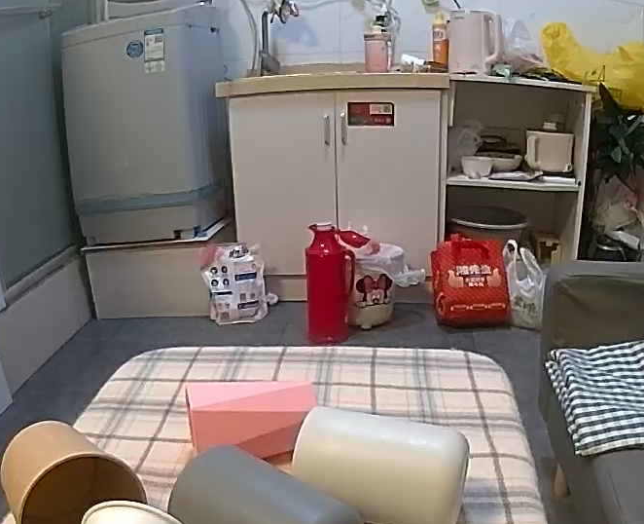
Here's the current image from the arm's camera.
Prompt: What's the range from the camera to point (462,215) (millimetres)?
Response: Its depth is about 2112 millimetres.

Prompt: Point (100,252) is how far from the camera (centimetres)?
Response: Depth: 212.3 centimetres.

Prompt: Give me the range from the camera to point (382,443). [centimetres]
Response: That's 35.1 centimetres.

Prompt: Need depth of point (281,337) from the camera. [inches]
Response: About 75.6 inches from the camera.

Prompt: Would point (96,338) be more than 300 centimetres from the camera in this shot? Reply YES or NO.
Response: NO

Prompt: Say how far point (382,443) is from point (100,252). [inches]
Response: My estimate is 77.7 inches.

